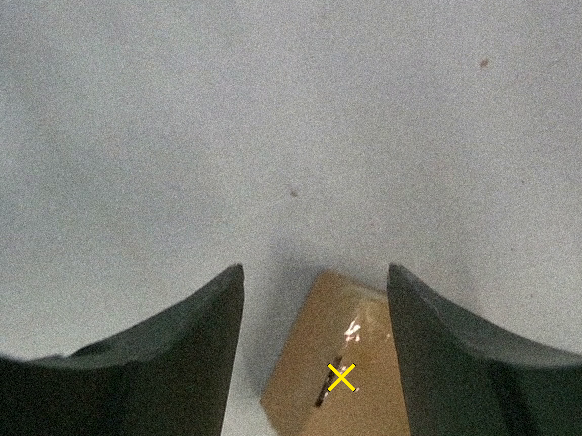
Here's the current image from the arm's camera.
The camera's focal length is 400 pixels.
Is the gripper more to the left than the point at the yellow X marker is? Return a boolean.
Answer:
True
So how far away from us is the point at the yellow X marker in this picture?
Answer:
About 206mm.
